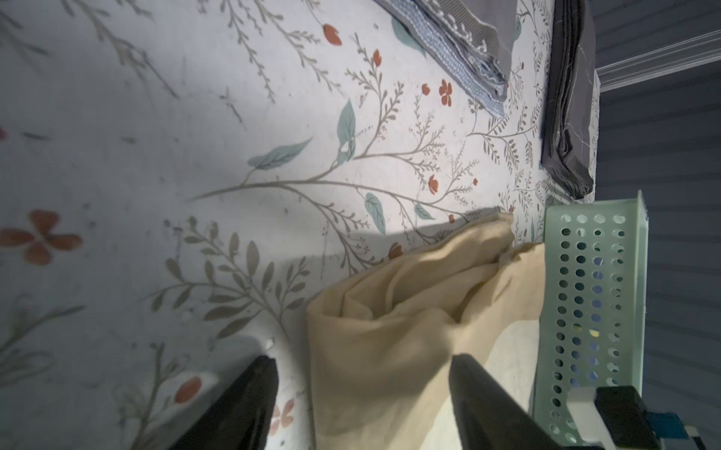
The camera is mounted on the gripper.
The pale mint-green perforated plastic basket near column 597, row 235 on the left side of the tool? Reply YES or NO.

NO

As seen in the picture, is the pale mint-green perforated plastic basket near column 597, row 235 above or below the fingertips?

above

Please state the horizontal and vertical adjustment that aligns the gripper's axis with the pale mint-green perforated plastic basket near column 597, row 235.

right: 268 millimeters / down: 51 millimeters

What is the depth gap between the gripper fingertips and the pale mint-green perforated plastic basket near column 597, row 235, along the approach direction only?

about 186 millimeters

